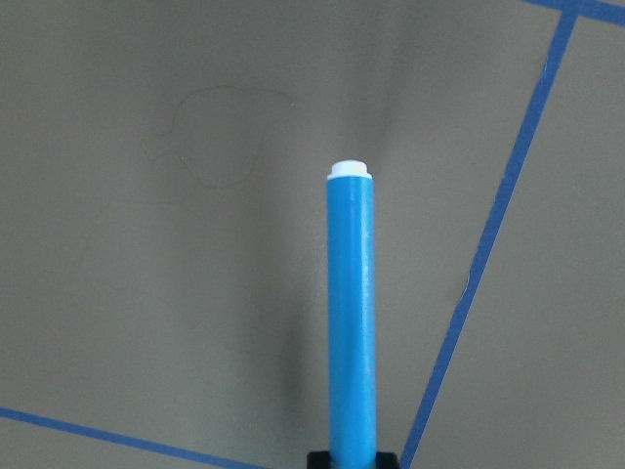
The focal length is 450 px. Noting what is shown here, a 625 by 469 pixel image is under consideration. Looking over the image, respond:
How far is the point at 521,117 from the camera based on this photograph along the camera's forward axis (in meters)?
0.29

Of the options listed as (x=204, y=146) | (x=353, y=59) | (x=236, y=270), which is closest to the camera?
(x=353, y=59)

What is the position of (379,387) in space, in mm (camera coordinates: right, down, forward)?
(53, 123, 359)

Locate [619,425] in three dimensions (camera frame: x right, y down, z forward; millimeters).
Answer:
(246, 154, 358)

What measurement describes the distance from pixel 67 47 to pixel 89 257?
0.15 m

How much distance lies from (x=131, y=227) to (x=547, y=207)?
295 mm

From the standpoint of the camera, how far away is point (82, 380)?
0.37m

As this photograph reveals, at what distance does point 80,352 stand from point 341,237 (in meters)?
0.30

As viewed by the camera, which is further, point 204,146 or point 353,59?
point 204,146

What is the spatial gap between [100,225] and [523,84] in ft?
1.01

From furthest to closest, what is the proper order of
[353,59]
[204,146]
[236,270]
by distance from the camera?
[236,270] → [204,146] → [353,59]

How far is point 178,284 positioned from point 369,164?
0.553ft

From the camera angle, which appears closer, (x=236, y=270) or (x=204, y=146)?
(x=204, y=146)

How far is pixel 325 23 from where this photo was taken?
0.28 m

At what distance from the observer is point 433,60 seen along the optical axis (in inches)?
11.24

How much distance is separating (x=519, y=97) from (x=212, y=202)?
21.7 centimetres

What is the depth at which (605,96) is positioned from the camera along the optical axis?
287 millimetres

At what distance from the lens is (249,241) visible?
1.078ft

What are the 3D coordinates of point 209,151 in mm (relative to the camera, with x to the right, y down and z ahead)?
(-71, -56, 311)

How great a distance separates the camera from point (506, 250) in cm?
32.0

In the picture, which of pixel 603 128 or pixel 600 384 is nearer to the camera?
pixel 603 128

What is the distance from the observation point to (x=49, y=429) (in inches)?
15.38

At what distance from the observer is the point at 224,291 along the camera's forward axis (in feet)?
1.12
